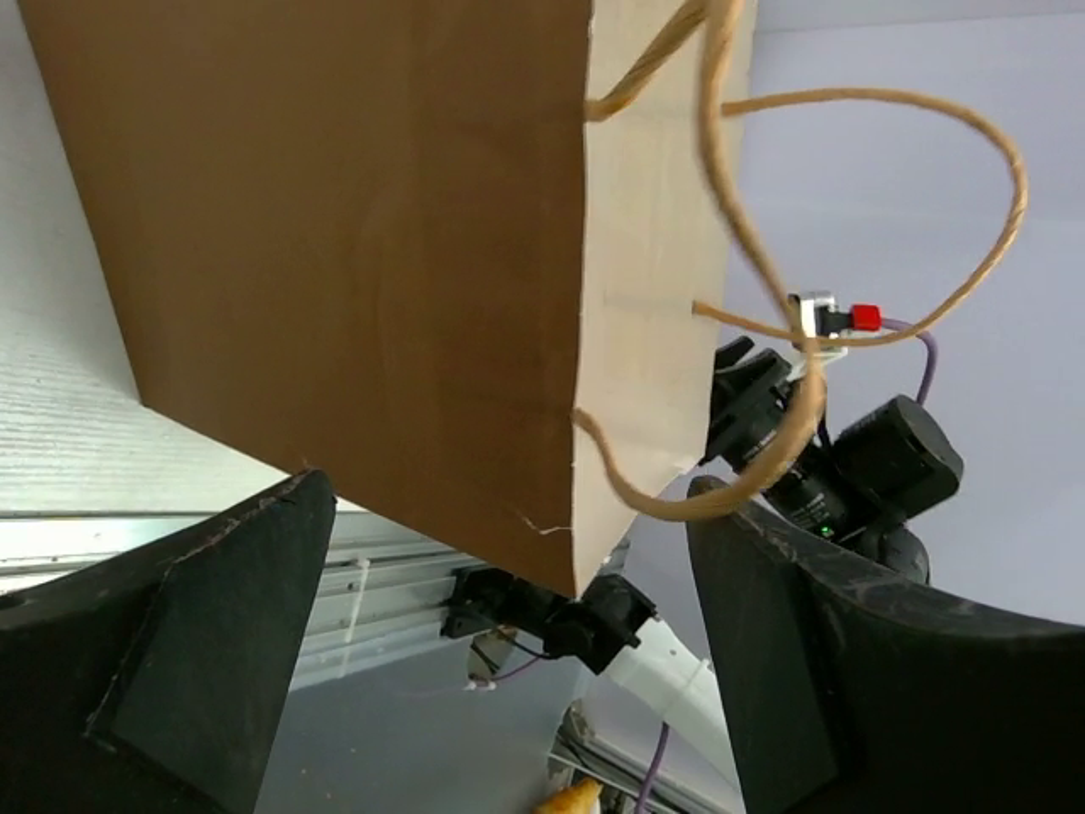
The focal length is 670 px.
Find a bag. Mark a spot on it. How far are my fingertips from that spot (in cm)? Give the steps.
Where the fingertips would meet: pixel (505, 488), depth ~ 14.9 cm
Bag: pixel (339, 255), depth ~ 21.5 cm
Forward = object depth - fingertip depth = 21.5 - 14.9 = 6.6 cm
Right of the fingertips ~ -5.6 cm
Down from the fingertips ~ -6.8 cm
Straight-line distance = sqrt(forward**2 + right**2 + down**2) = sqrt(6.6**2 + (-5.6)**2 + (-6.8)**2) = 11.0 cm
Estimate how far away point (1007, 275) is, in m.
0.758
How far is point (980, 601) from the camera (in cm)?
73.7
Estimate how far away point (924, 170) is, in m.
0.812
